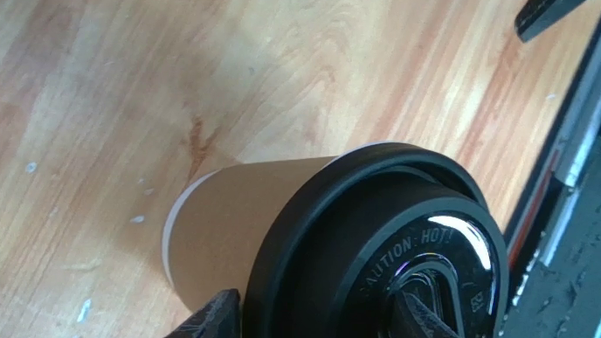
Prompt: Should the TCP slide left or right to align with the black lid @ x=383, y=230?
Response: right

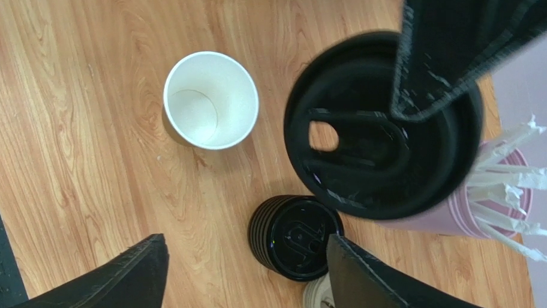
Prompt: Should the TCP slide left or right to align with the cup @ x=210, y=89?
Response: left

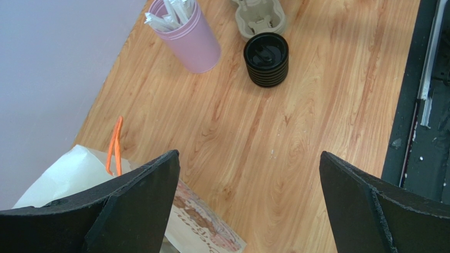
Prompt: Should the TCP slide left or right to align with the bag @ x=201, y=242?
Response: left

